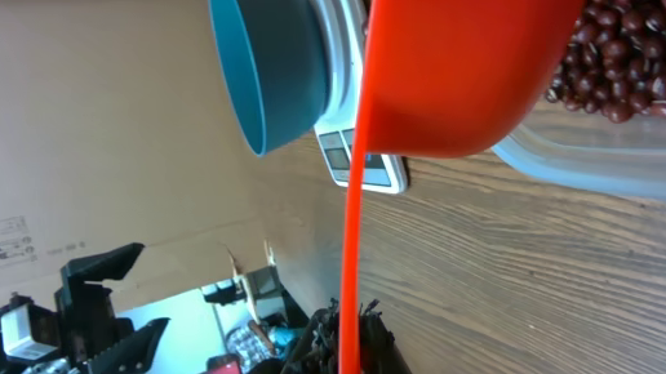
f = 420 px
From where the picture was taken, pixel (x=639, y=65) is about 121 millimeters away.
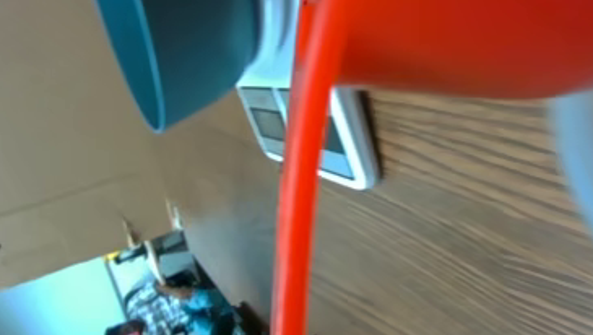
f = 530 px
From where the picture was taken, pixel (x=215, y=178) is about 693 millimeters away.
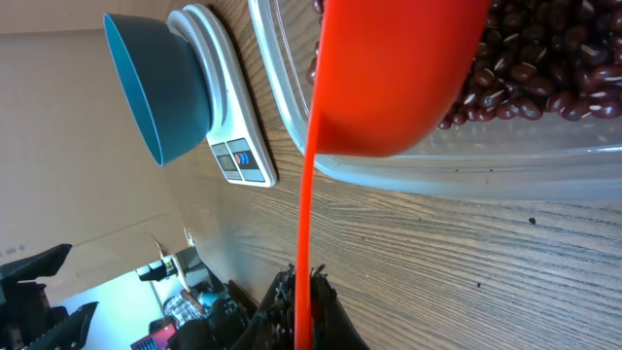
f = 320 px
From where the picture was taken, pixel (x=59, y=193) is about 942 millimeters away.
